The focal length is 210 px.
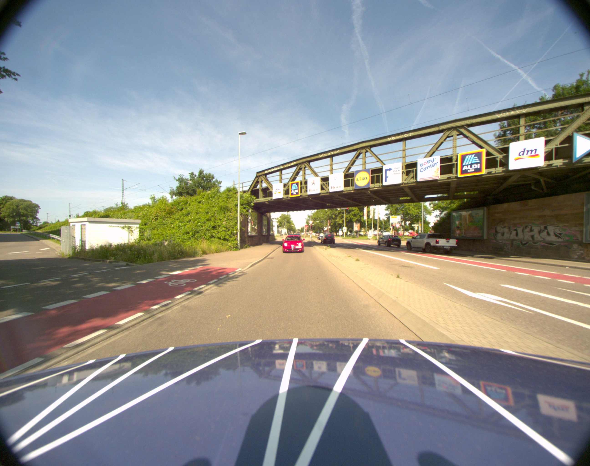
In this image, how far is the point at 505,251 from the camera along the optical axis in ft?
53.5

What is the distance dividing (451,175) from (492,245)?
827cm

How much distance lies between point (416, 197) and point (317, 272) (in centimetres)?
1575

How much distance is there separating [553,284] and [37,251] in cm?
3188

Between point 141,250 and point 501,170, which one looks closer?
point 141,250

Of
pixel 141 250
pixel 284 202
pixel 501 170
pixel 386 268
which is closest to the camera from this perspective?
pixel 386 268

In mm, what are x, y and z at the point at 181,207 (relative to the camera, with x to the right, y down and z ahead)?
(-13084, -3186, 23721)

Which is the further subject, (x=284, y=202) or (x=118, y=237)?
(x=284, y=202)

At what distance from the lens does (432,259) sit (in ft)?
48.8

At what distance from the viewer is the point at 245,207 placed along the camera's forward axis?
68.9ft

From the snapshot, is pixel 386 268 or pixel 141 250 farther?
pixel 141 250

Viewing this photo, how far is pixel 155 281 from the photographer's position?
7.09 m

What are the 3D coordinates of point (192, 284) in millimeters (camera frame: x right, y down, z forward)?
(-3414, 1641, 6849)

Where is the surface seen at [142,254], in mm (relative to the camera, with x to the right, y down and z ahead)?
(-7732, 984, 10427)

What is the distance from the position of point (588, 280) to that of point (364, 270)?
895 centimetres

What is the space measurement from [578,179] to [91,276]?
24806mm

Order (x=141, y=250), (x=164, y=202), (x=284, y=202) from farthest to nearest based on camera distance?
(x=164, y=202), (x=284, y=202), (x=141, y=250)

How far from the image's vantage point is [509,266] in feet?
40.3

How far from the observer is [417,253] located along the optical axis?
66.7 feet

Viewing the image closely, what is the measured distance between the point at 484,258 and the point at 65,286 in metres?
23.4

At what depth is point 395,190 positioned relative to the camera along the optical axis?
717 inches

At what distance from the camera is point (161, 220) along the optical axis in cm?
2271

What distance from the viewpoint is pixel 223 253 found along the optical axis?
1521 cm
